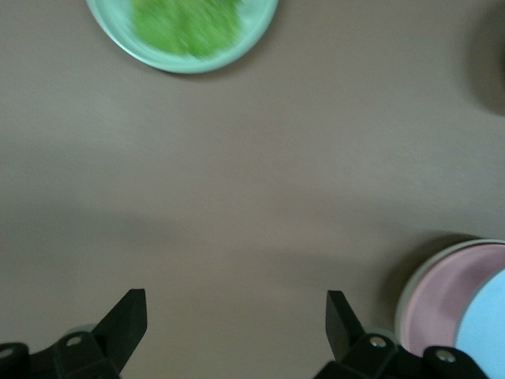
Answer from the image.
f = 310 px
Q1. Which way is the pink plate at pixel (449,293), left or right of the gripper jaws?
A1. right

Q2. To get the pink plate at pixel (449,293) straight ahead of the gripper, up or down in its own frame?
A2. down

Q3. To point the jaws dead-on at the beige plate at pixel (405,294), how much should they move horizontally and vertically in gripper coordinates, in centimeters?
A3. right 19.0 centimeters, then down 7.7 centimeters

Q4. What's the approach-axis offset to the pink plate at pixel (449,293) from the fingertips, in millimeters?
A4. around 170 millimeters

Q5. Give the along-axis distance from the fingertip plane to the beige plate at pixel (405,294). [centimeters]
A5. around 19.4 centimeters

